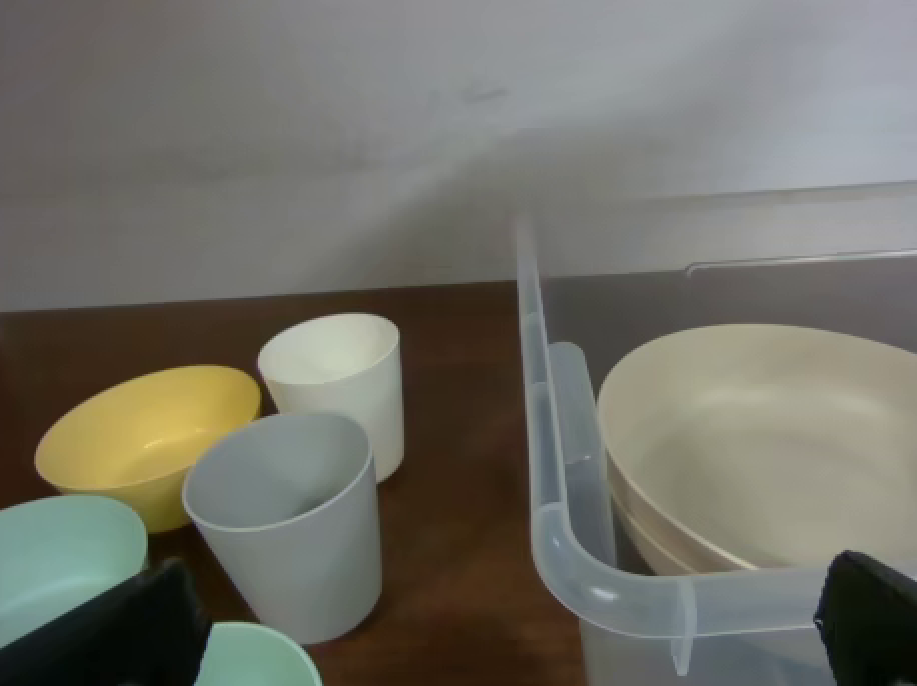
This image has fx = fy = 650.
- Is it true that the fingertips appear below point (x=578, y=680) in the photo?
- no
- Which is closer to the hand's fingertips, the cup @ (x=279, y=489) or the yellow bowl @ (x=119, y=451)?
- the cup
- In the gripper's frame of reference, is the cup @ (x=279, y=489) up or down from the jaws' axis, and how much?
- down by 4.4 inches
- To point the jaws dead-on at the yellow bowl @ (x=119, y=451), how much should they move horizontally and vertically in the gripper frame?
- left by 9.7 inches; down by 6.0 inches
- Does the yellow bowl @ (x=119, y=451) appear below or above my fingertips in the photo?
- above
